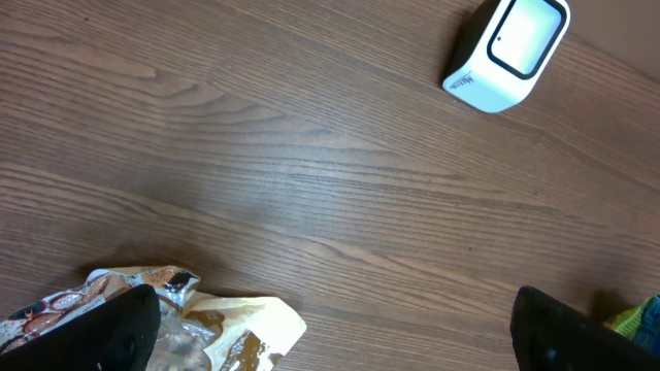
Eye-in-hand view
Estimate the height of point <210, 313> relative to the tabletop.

0.040 meters.

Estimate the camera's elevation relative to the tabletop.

0.363 meters.

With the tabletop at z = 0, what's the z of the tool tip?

0.271 meters.

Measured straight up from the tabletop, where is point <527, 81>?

0.066 meters.

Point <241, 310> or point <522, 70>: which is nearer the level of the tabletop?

Point <241, 310>.

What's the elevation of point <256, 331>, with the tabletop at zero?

0.023 meters.

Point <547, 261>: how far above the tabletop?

0.000 meters.

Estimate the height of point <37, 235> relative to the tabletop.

0.000 meters.

